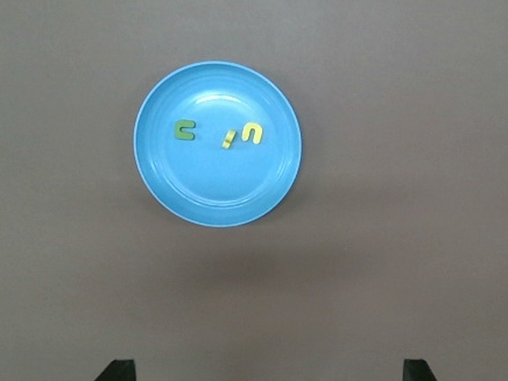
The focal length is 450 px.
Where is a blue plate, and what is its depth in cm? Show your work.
Pixel: (217, 140)
Edge pixels: (134, 144), (301, 144)
Size in the image = 301 - 134 = 167 px
Actual size: about 19.7 cm
Depth = focal length * actual size / size in the image = 450 * 19.7 / 167 = 53.1 cm
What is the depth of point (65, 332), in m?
0.60
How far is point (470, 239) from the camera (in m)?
0.61
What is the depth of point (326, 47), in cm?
54.0
